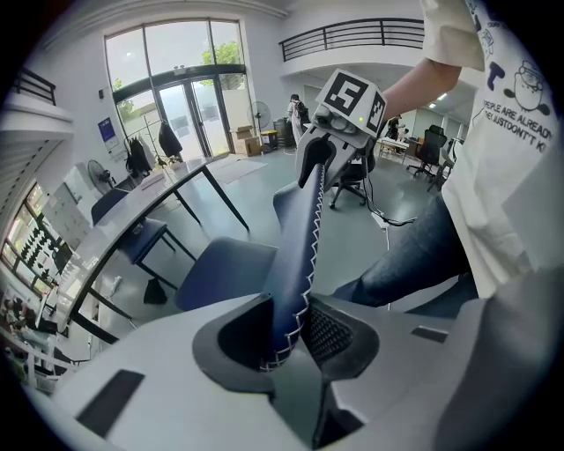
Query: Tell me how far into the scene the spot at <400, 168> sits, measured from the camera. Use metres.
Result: 2.27 m
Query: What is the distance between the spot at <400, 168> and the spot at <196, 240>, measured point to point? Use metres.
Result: 4.03 m
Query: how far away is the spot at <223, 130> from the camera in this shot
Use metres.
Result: 3.30 m
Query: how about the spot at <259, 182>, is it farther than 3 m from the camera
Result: no
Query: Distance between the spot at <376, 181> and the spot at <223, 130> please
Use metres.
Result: 4.21 m
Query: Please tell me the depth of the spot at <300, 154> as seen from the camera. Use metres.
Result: 0.23 m
